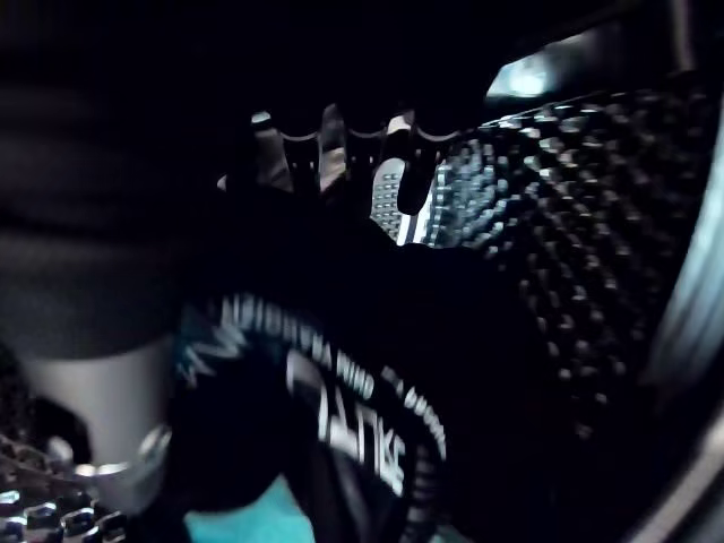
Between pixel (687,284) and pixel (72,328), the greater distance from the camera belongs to pixel (687,284).
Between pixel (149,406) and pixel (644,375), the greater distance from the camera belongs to pixel (644,375).
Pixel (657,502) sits 9.3 cm from the camera.
